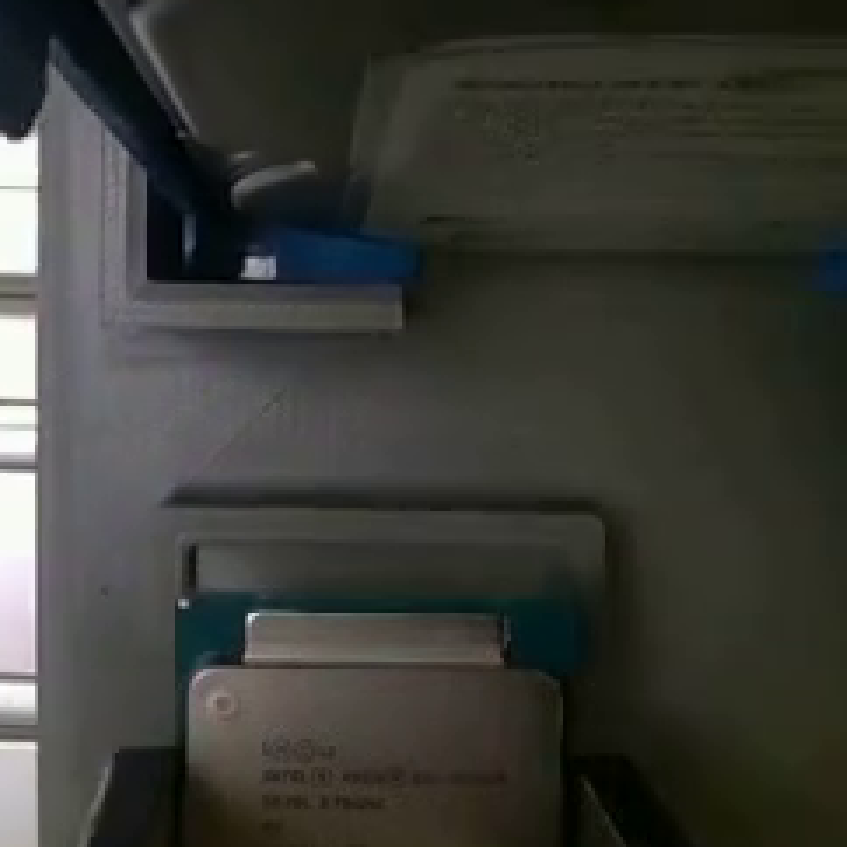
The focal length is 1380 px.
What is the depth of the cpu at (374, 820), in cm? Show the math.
True size ≈ 3.8 cm
Edge pixels: (185, 813), (563, 827)
Size in pixels = √((563 − 185)² + (827 − 813)²) = 378 px
Distance = focal length × true size ÷ size in pixels = 1380 × 3.8 ÷ 378 = 13.9 cm
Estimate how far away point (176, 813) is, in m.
0.140
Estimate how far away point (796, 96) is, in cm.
7.5
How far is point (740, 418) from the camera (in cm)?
18.3
